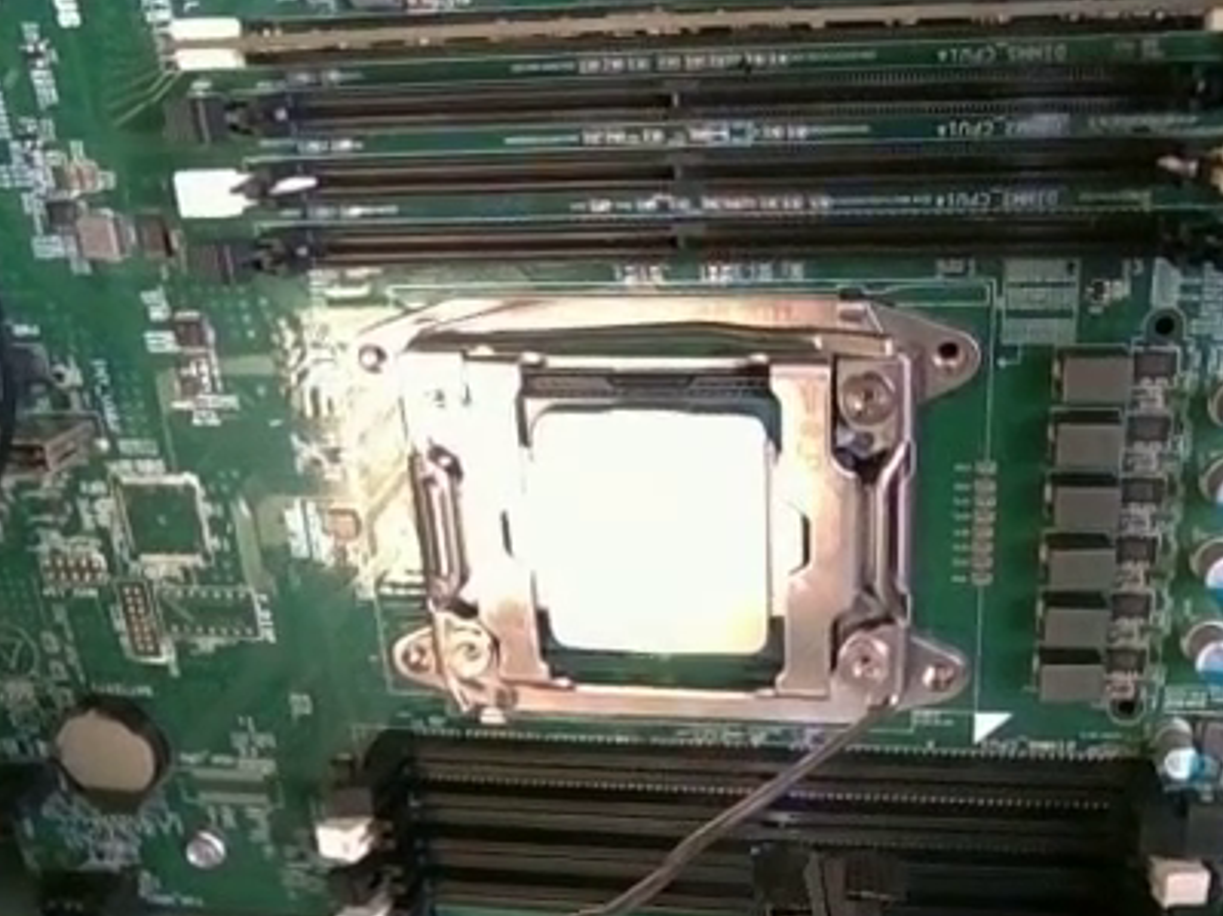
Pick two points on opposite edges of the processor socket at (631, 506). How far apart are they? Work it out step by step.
Real size ≈ 8.3 cm
Edges: (416, 504), (909, 510)
Size in pixels = √((909 − 416)² + (510 − 504)²) = 493 px
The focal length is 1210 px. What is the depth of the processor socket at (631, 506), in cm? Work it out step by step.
Depth = focal length × real size ÷ size in pixels = 1210 × 8.3 ÷ 493 = 20.4 cm
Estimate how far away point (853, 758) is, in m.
0.216
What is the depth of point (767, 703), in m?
0.215
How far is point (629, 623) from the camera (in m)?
0.205
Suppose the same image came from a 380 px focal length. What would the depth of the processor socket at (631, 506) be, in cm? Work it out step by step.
Depth = focal length × real size ÷ size in pixels = 380 × 8.3 ÷ 493 = 6.4 cm
